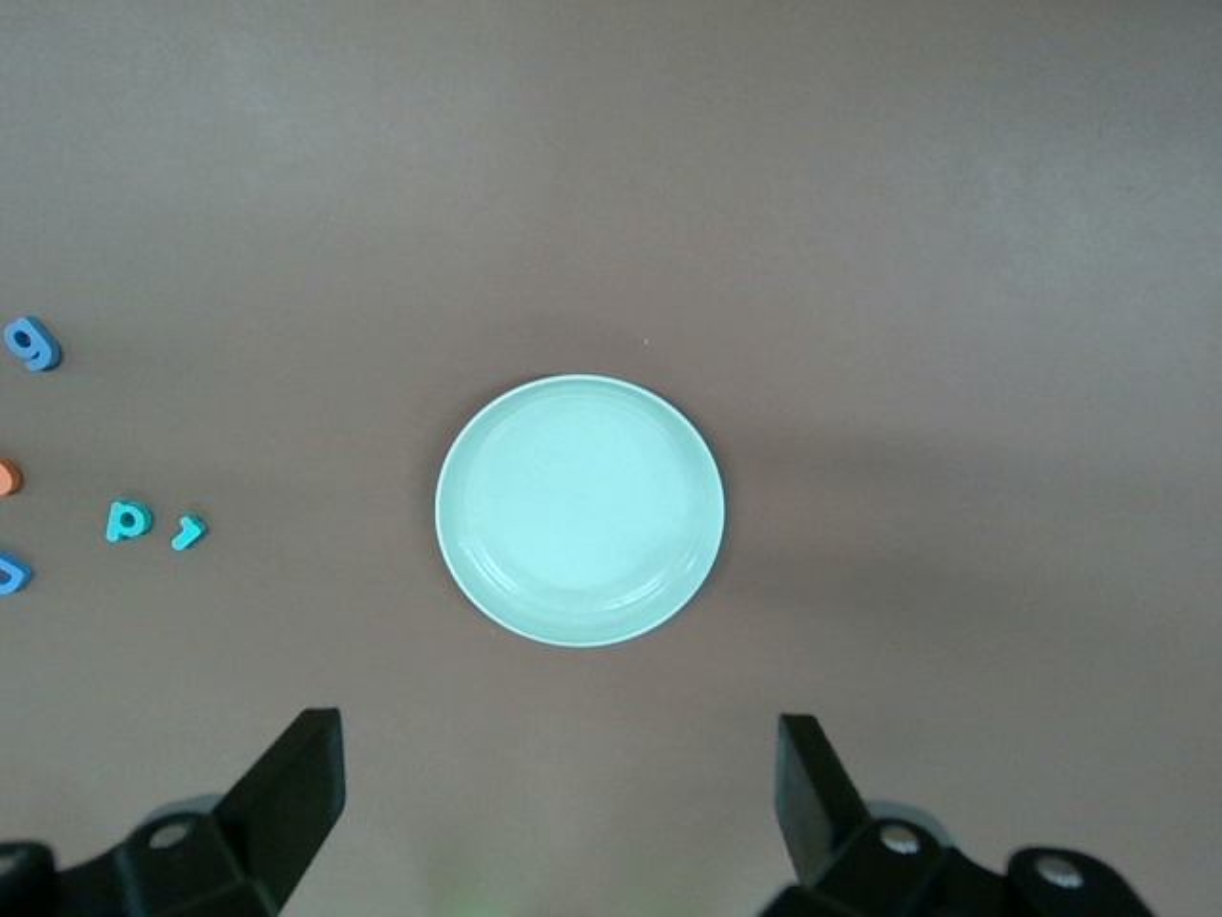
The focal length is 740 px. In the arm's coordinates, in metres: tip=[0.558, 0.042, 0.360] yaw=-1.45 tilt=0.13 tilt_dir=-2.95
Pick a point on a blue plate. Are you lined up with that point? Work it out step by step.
Blue plate: at (579, 488)
Spot straight below the gripper: (589, 421)
Error right in the image ≈ -0.009 m
Error up in the image ≈ -0.048 m
Image right, in the arm's axes = (cos(yaw), sin(yaw)) = (cos(-1.45), sin(-1.45)) = (0.121, -0.993)
Image up, in the arm's axes = (-sin(yaw), cos(yaw)) = (0.993, 0.121)
Move = error right × image right + error up × image up = -0.009 × (0.121, -0.993) + (-0.048) × (0.993, 0.121) = (-0.049, 0.003) m
New position = tip + move = (0.558, 0.042) + (-0.049, 0.003) = (0.509, 0.045) m
Distance to move = √((-0.049)² + 0.003²) = 0.049 m
Lined up (within 0.02 m)? 0.049 ≥ 0.02, so no
